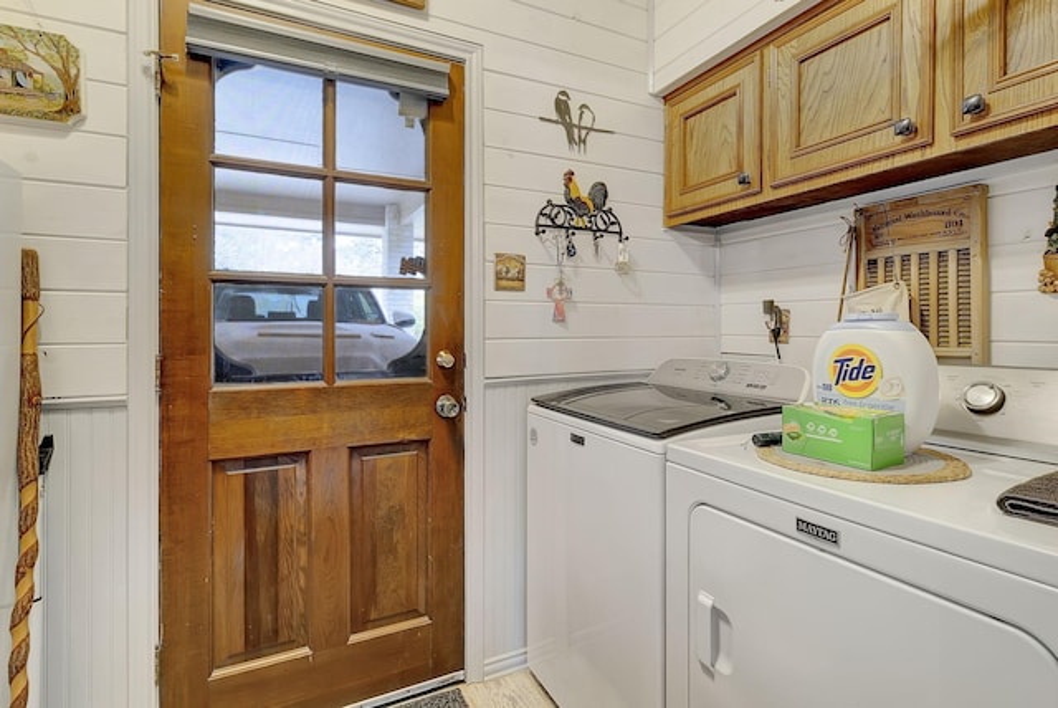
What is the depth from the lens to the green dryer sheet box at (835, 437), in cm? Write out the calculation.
Opposite edges: (780, 432), (904, 443)
Real size parallel to the image plane ≈ 24.1 cm
Size in pixels = √((904 - 780)² + (443 - 432)²) = 124 px
Focal length ≈ 510 px
Distance = focal length · real size / size in pixels = 510 · 24.1 / 124 = 99.1 cm
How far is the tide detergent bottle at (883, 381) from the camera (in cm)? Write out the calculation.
Opposite edges: (907, 321), (907, 454)
Real size parallel to the image plane ≈ 27.2 cm
Size in pixels = 454 - 321 = 133 px
Distance = focal length · real size / size in pixels = 510 · 27.2 / 133 = 104.3 cm
